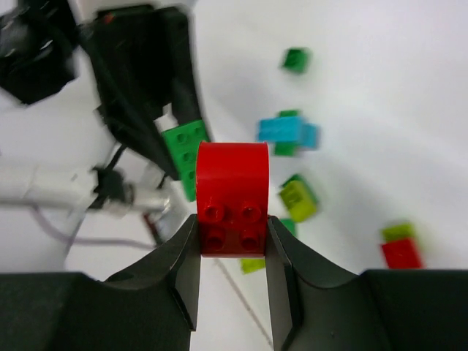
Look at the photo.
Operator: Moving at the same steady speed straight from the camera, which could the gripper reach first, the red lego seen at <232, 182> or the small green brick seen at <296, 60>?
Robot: The red lego
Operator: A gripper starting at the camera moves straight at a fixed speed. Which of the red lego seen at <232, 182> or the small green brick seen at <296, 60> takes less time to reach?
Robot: The red lego
